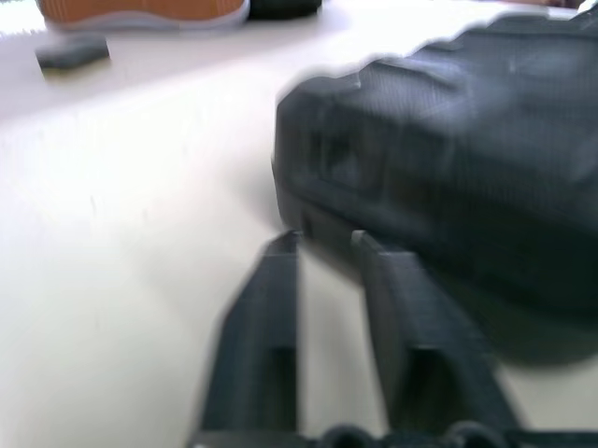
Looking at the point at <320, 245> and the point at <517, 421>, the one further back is the point at <320, 245>.
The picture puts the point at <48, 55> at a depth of 13.0 inches.
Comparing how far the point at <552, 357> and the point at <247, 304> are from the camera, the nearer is the point at <247, 304>.
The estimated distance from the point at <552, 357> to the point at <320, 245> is 3.1 inches.
